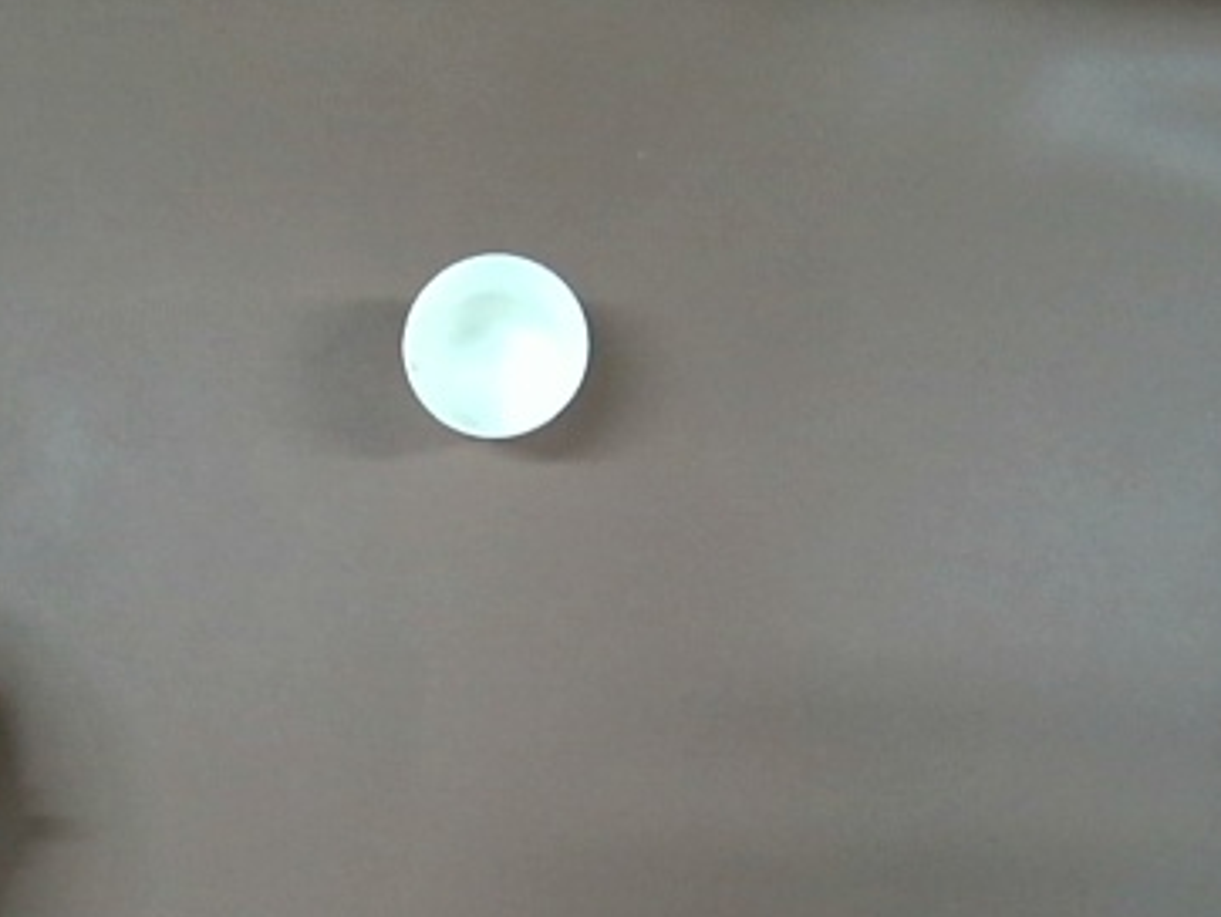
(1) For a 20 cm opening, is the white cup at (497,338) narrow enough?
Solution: Yes
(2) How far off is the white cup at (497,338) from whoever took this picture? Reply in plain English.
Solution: The estimated depth of the white cup at (497,338) from the camera is 59.4 cm.
